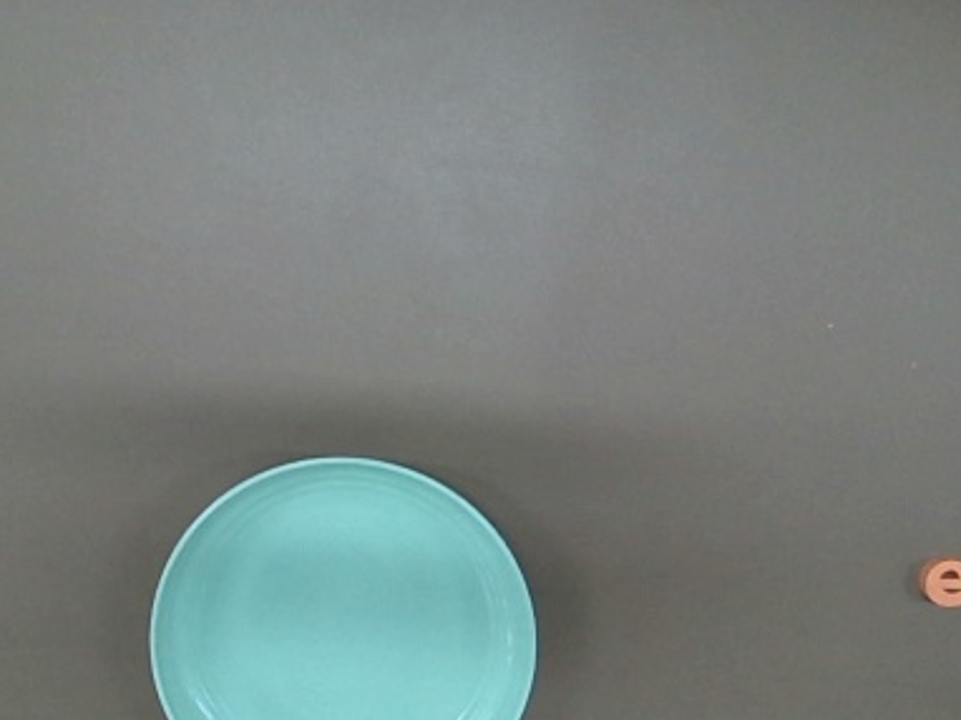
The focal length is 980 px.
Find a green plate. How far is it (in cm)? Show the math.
Pixel: (343, 628)
Edges: (152, 641), (534, 641)
Apparent span = 534 − 152 = 382 px
Actual span ≈ 19.7 cm
Depth = focal length × actual span ÷ apparent span = 980 × 19.7 ÷ 382 = 50.5 cm
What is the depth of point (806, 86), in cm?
48.5
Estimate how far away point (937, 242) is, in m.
0.493
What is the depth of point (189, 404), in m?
0.510
